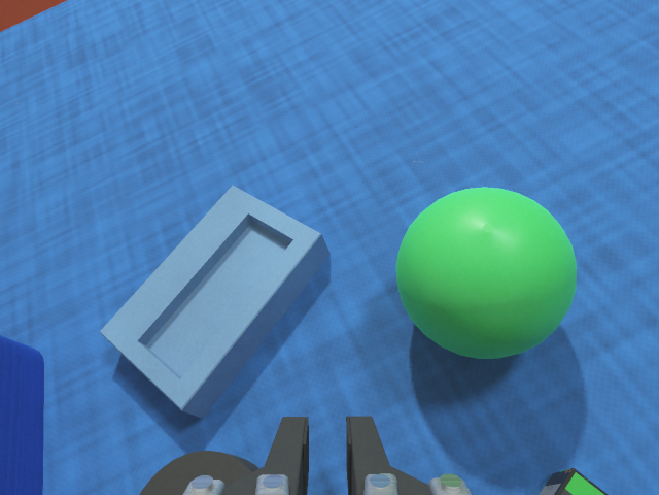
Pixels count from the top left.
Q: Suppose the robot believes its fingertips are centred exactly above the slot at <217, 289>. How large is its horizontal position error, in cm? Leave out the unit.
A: 7.8
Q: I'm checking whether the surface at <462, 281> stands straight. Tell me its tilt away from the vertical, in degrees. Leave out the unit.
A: 54
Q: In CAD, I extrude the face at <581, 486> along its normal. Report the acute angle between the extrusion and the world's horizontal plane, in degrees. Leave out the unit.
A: 89
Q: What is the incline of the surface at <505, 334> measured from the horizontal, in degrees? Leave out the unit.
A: 64
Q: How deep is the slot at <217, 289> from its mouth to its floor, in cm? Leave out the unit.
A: 0.6
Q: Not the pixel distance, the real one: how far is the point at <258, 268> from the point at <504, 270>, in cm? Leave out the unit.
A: 10.4
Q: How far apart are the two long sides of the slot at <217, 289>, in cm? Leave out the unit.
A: 2.7
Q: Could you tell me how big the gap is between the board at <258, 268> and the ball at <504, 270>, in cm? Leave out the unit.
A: 3.8
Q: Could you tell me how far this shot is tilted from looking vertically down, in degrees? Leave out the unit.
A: 32
